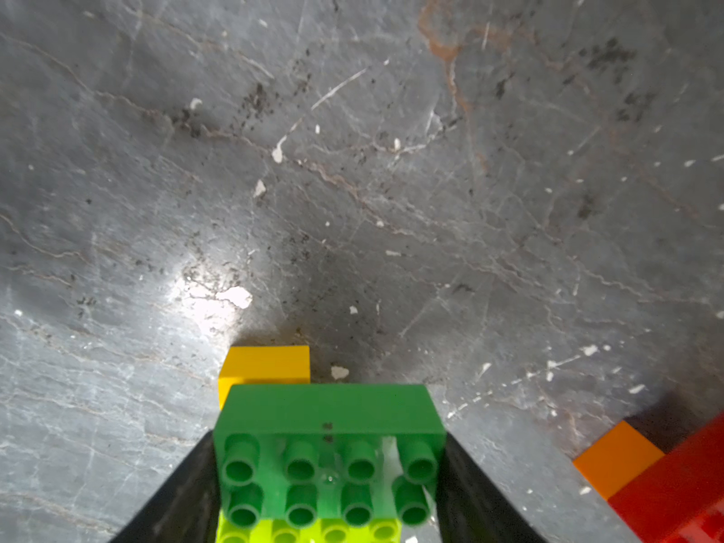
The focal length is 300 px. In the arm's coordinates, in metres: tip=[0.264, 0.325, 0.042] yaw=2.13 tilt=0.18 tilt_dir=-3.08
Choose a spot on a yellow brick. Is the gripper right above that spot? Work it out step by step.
Yellow brick: at (266, 364)
Where the gripper would land: (334, 445)
Error right in the image ≈ -0.024 m
Error up in the image ≈ 0.010 m
Image right, in the arm's axes = (cos(yaw), sin(yaw)) = (cos(2.13), sin(2.13)) = (-0.531, 0.848)
Image up, in the arm's axes = (-sin(yaw), cos(yaw)) = (-0.848, -0.531)
Move = error right × image right + error up × image up = -0.024 × (-0.531, 0.848) + 0.010 × (-0.848, -0.531) = (0.004, -0.026) m
Goal = tip + move = (0.264, 0.325) + (0.004, -0.026) = (0.268, 0.299) m
Length of the move = √(0.004² + (-0.026)²) = 0.026 m
Lined up (within 0.02 m)? 0.026 ≥ 0.02, so no
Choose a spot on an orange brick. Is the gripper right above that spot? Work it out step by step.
Orange brick: at (616, 458)
Where the gripper would land: (334, 445)
Error right in the image ≈ 0.138 m
Error up in the image ≈ -0.045 m
Image right, in the arm's axes = (cos(yaw), sin(yaw)) = (cos(2.13), sin(2.13)) = (-0.531, 0.848)
Image up, in the arm's axes = (-sin(yaw), cos(yaw)) = (-0.848, -0.531)
Move = error right × image right + error up × image up = 0.138 × (-0.531, 0.848) + (-0.045) × (-0.848, -0.531) = (-0.035, 0.141) m
Goal = tip + move = (0.264, 0.325) + (-0.035, 0.141) = (0.229, 0.466) m
Length of the move = √((-0.035)² + 0.141²) = 0.145 m
Lined up (within 0.02 m)? 0.145 ≥ 0.02, so no
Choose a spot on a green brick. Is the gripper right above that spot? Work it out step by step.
Green brick: at (327, 413)
Where the gripper would land: (334, 445)
Error right in the image ≈ -0.002 m
Error up in the image ≈ 0.008 m
Image right, in the arm's axes = (cos(yaw), sin(yaw)) = (cos(2.13), sin(2.13)) = (-0.531, 0.848)
Image up, in the arm's axes = (-sin(yaw), cos(yaw)) = (-0.848, -0.531)
Move = error right × image right + error up × image up = -0.002 × (-0.531, 0.848) + 0.008 × (-0.848, -0.531) = (-0.006, -0.006) m
Goal = tip + move = (0.264, 0.325) + (-0.006, -0.006) = (0.258, 0.319) m
Length of the move = √((-0.006)² + (-0.006)²) = 0.008 m
Lined up (within 0.02 m)? 0.008 < 0.02, so yes
